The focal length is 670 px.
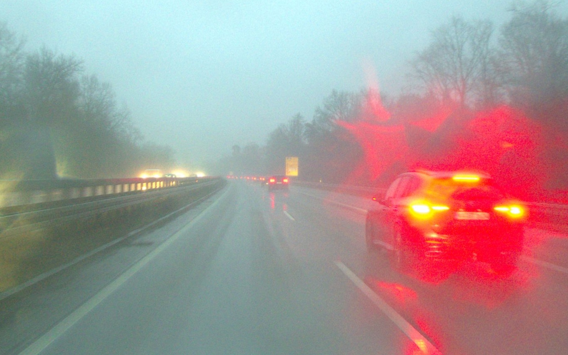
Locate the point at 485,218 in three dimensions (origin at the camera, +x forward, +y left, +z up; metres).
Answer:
(9.07, -2.71, -0.52)

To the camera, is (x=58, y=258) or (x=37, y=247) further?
(x=37, y=247)

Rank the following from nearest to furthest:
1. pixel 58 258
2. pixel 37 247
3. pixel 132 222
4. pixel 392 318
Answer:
pixel 392 318
pixel 58 258
pixel 37 247
pixel 132 222

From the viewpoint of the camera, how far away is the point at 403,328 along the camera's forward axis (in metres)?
6.93

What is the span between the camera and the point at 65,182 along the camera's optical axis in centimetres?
1346

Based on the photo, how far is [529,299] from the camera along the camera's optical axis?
887 centimetres

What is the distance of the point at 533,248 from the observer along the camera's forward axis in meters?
9.02

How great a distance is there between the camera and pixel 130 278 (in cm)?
1000

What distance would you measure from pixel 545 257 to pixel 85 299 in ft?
19.7

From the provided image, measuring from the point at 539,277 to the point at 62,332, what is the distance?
6105 mm

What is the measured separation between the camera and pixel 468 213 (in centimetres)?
904

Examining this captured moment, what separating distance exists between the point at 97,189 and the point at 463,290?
11.2 m

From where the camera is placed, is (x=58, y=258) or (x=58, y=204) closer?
(x=58, y=258)

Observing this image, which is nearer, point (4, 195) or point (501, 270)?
point (501, 270)

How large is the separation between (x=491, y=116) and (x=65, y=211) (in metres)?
8.01

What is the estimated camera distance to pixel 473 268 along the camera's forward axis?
895 centimetres

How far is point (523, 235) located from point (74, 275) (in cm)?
658

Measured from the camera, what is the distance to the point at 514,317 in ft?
25.4

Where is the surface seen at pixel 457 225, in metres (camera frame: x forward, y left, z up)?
(9.03, -2.33, -0.62)

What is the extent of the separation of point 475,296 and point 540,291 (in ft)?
2.93

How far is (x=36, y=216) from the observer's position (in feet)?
36.1

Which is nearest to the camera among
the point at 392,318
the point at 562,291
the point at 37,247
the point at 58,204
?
the point at 392,318

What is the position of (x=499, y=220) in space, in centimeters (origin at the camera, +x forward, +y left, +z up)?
(907, -291, -55)
